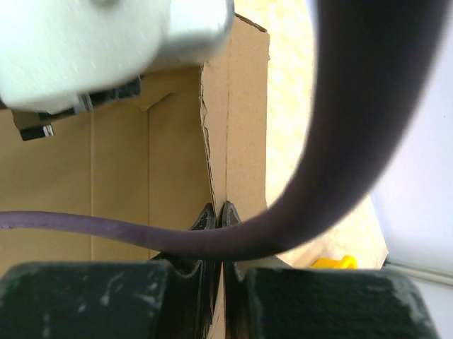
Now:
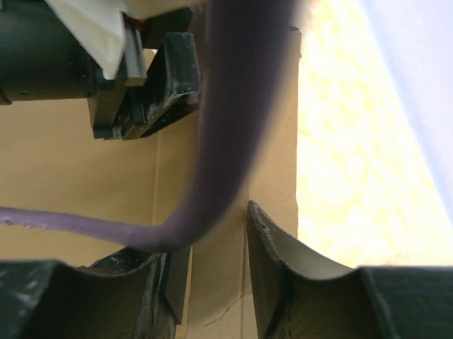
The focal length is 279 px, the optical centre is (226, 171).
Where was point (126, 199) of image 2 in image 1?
[54, 194]
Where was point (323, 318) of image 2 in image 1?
on the gripper
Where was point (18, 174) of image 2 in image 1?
out of view
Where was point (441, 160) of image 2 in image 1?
hidden
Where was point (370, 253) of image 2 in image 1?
hidden
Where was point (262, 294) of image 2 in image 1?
on the gripper
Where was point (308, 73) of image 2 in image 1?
hidden
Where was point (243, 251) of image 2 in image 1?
hidden
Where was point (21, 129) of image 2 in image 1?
out of view
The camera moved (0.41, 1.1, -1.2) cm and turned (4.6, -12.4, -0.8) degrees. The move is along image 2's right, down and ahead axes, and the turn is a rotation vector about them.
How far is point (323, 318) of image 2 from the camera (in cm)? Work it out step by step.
Same point in image 1: it moves with the camera, so can't triangulate
Depth by eye ≈ 4.8 cm
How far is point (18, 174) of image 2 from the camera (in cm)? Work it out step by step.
Same point in image 1: out of view, so can't triangulate
Depth by eye ≈ 24.8 cm
